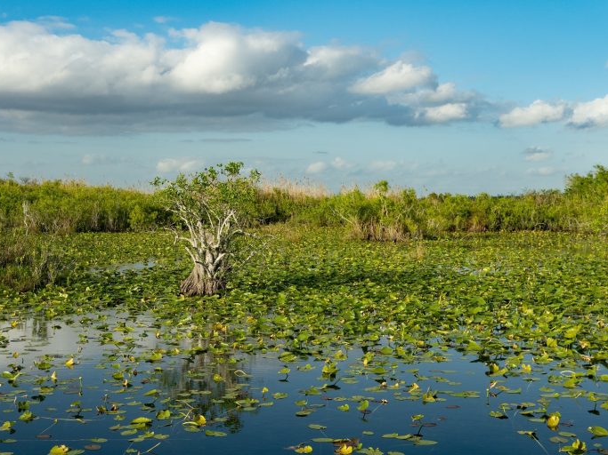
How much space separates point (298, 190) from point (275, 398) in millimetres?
29905

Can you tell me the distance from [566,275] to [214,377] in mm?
10095

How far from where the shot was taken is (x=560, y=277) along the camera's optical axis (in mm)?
14449

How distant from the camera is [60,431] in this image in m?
5.75

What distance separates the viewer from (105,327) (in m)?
9.94

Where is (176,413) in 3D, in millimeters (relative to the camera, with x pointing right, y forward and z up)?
(-1185, 6147, -1737)

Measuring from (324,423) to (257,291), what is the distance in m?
7.04

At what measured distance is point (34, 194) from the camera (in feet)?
104

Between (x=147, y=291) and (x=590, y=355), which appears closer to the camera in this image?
(x=590, y=355)

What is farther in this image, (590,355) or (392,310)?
(392,310)

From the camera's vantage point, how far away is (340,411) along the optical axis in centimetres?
625

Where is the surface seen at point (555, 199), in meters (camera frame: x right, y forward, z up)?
(13.61, 35.63, 1.51)

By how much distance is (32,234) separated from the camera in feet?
68.2

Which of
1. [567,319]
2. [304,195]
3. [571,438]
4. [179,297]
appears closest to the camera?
[571,438]

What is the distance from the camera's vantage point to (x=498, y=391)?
6.85m

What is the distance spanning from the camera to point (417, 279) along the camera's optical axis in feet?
47.1

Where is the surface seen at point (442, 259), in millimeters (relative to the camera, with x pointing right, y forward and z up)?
(3845, 18258, -875)

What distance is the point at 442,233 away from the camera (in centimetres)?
2624

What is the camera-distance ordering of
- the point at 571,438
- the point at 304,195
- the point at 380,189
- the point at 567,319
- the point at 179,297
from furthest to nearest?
1. the point at 304,195
2. the point at 380,189
3. the point at 179,297
4. the point at 567,319
5. the point at 571,438

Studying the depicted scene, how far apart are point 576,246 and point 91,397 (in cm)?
1896

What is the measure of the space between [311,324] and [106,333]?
298cm

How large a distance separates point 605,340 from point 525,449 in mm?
4050
